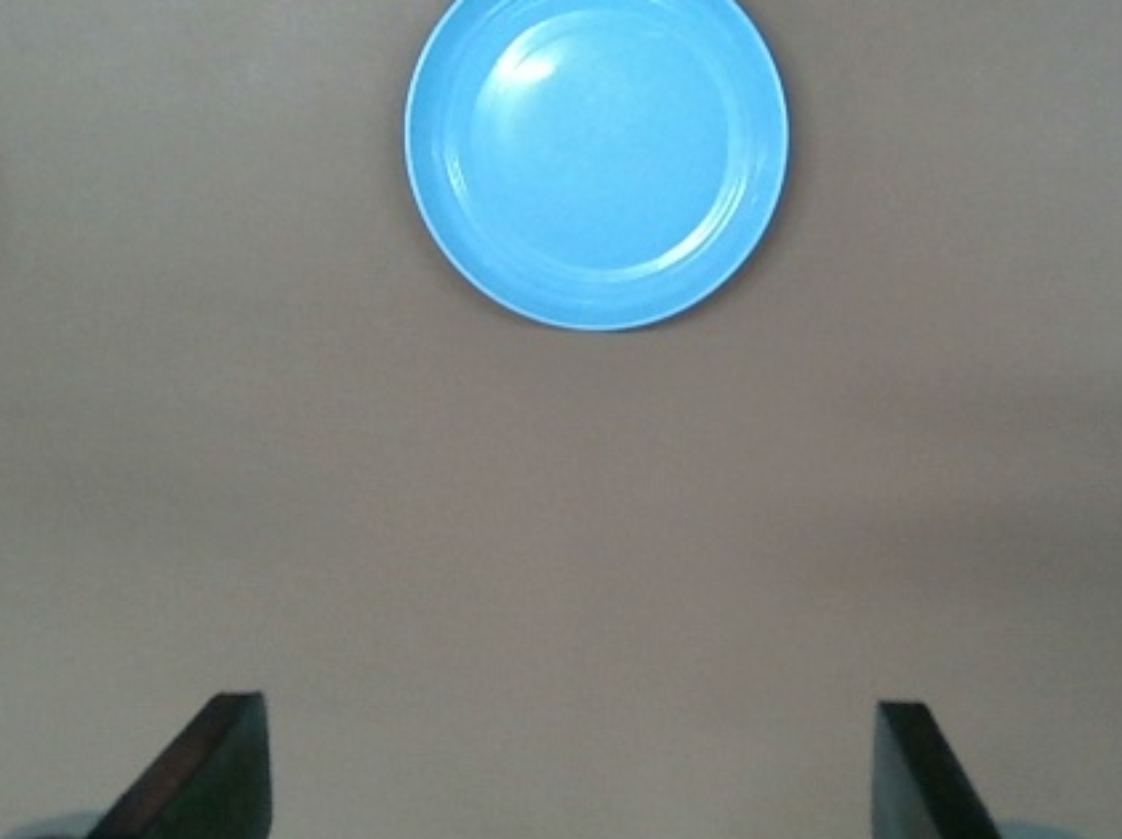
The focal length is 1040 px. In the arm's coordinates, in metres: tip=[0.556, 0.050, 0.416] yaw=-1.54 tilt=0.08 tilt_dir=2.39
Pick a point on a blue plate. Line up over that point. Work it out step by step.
Blue plate: at (598, 131)
Going straight down, the gripper lands at: (662, 330)
Error right in the picture ≈ -0.033 m
Error up in the picture ≈ 0.108 m
Picture right, in the arm's axes = (cos(yaw), sin(yaw)) = (cos(-1.54), sin(-1.54)) = (0.031, -1.000)
Picture up, in the arm's axes = (-sin(yaw), cos(yaw)) = (1.000, 0.031)
Move = error right · picture right + error up · picture up = -0.033 · (0.031, -1.000) + 0.108 · (1.000, 0.031) = (0.107, 0.036) m
New position = tip + move = (0.556, 0.050) + (0.107, 0.036) = (0.663, 0.086) m
Distance to move = √(0.107² + 0.036²) = 0.113 m
Lined up before moving (within 0.02 m)? 0.113 ≥ 0.02, so no
